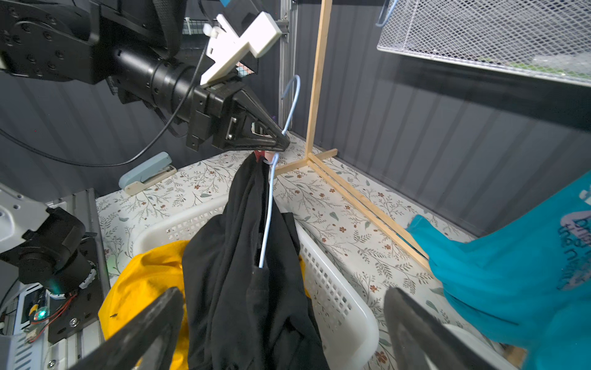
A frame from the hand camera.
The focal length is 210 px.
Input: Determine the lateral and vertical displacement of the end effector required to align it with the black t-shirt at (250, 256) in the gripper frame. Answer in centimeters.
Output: It's 5.0 centimeters left and 11.6 centimeters down.
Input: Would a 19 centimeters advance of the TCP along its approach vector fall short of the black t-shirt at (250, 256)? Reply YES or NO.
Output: NO
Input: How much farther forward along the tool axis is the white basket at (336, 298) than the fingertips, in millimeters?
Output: Roughly 155 millimeters.
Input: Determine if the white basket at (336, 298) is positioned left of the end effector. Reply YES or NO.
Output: NO
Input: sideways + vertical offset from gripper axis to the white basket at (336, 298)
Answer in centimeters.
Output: Shift 7.7 centimeters right and 21.3 centimeters down.
